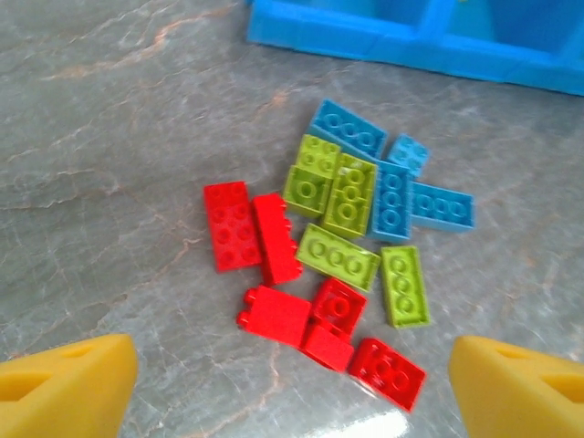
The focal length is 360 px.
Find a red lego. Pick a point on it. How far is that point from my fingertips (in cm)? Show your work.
Where the fingertips would meet: pixel (292, 352), depth ≈ 9.4 cm
Red lego: pixel (378, 365), depth ≈ 26.2 cm
Ahead = object depth − fingertip depth = 26.2 − 9.4 = 16.8 cm
Right of the fingertips ≈ 6.5 cm
Down from the fingertips ≈ 7.2 cm
Total distance = √(ahead² + right² + down²) = √(16.8² + 6.5² + 7.2²) = 19.4 cm
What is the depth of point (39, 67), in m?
0.27
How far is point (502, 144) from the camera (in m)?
0.38
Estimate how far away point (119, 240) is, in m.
0.26
